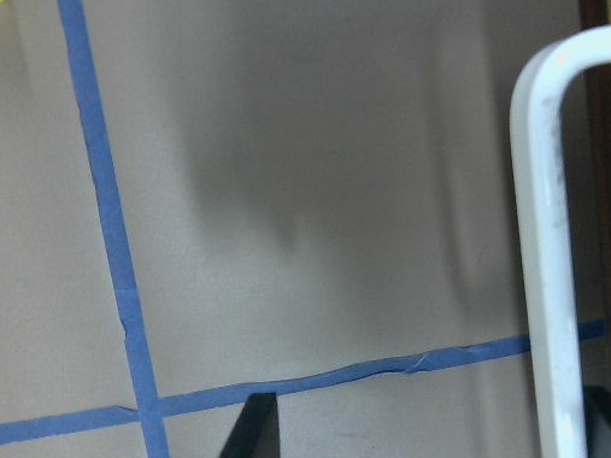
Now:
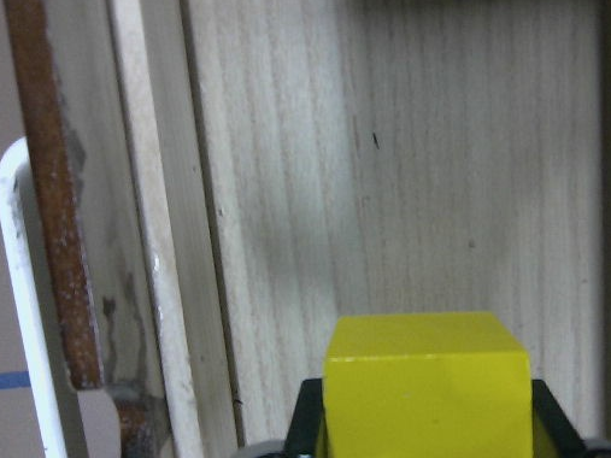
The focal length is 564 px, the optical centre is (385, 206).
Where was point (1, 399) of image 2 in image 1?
[189, 427]
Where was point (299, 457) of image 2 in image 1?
on the gripper
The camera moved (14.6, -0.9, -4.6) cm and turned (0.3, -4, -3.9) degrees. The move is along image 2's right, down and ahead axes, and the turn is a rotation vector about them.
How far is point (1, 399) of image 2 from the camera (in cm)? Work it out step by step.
Same point in image 1: (189, 427)
Lens distortion: small
Without the rotation = (189, 427) rotated by (-0.3, 4, 3.9) degrees = (218, 413)
Parallax in x = 218 - 1 = 217 px
Pixels from centre = 218 - 385 = -167 px
Depth = (focal length * move right - pixels from centre * move ahead) / parallax = (564 * 14.6 - (-167) * (-4.6)) / 217 = (8234.4 - 768.2) / 217 = 7466.2 / 217 = 34.4 cm
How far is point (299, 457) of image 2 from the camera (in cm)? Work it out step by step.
Same point in image 1: it moves with the camera, so can't triangulate
Depth ≈ 11.6 cm
